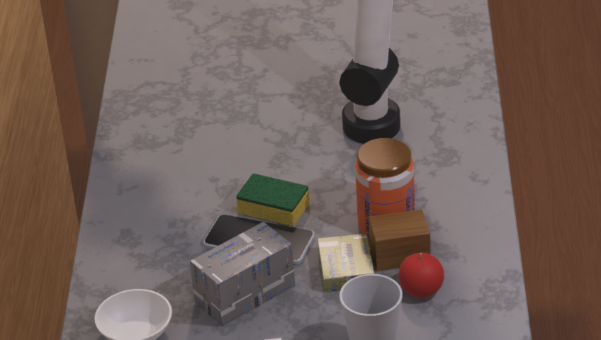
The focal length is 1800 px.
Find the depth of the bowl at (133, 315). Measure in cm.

About 249 cm

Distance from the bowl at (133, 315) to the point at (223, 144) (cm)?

About 41 cm

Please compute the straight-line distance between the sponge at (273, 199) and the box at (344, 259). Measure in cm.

About 17 cm

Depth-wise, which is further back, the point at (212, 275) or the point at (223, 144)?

The point at (223, 144)

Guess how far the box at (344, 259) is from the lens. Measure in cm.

About 252 cm

